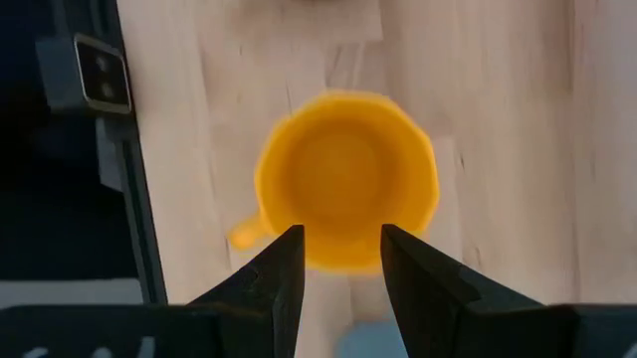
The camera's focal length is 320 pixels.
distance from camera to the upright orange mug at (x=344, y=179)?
24.5 cm
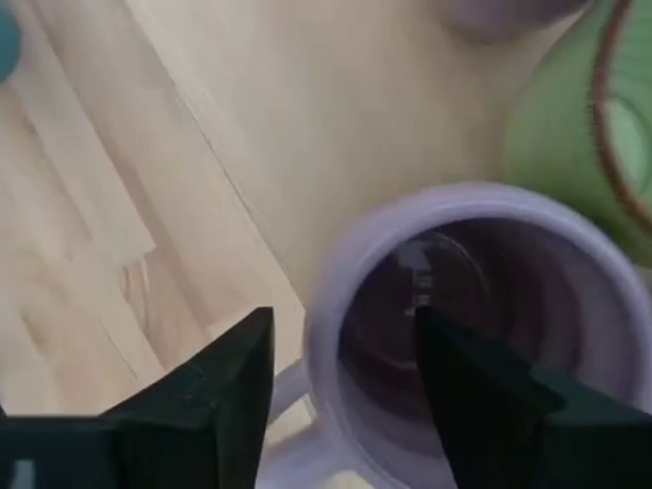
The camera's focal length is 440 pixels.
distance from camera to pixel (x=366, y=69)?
20.7 cm
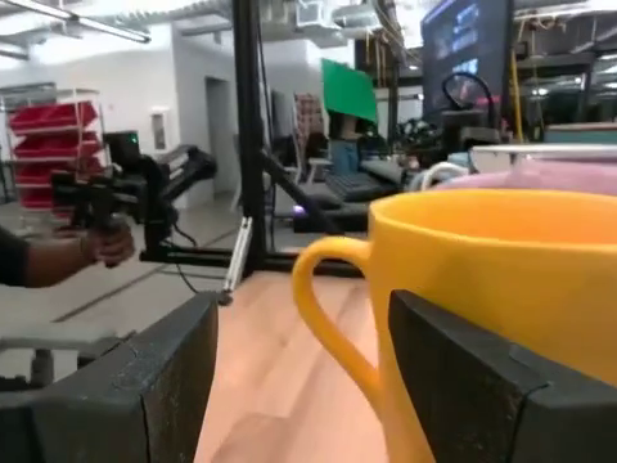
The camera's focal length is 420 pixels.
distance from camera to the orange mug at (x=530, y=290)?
9.0 cm
